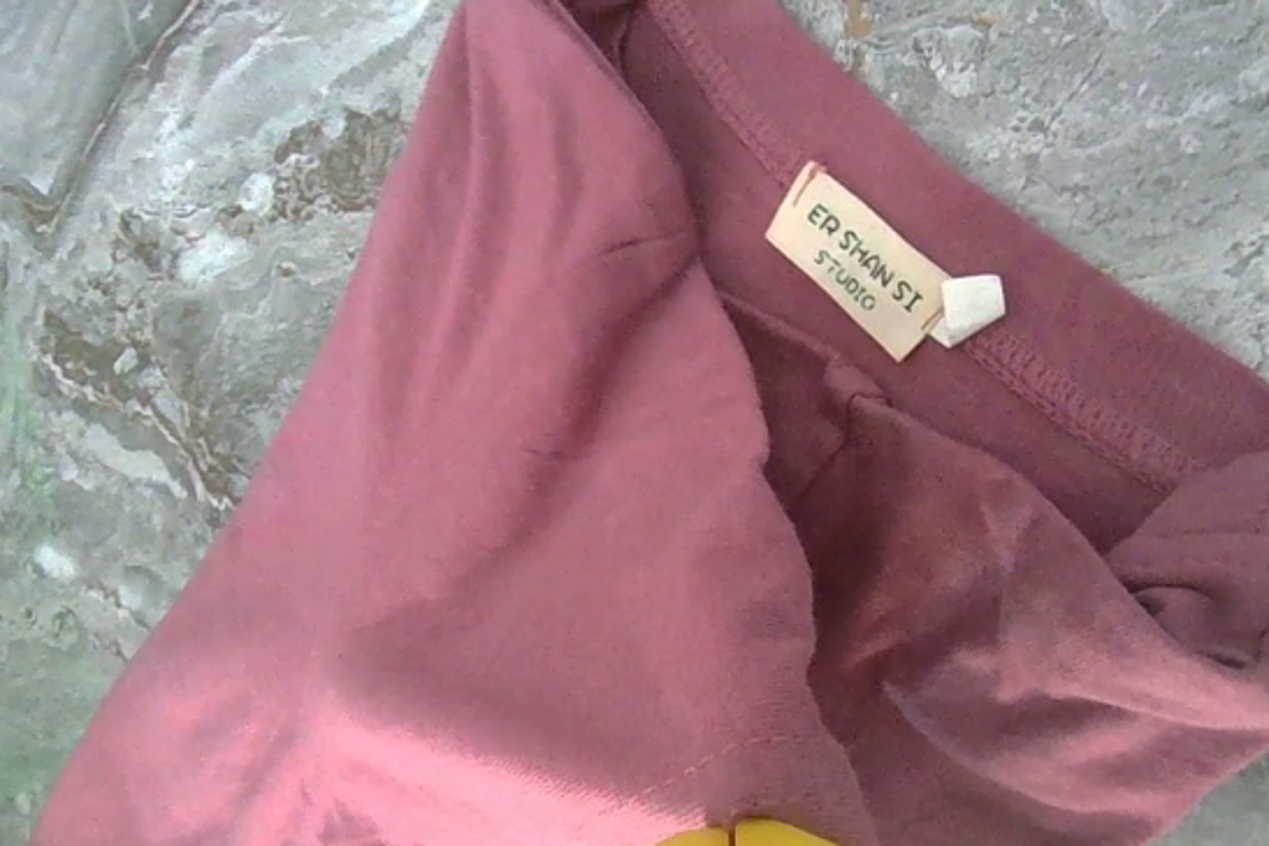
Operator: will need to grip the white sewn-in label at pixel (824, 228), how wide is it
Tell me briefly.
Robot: Best guess: 1.5cm.
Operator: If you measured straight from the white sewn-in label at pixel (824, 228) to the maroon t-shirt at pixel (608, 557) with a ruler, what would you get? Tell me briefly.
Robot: Approximately 7.3cm.
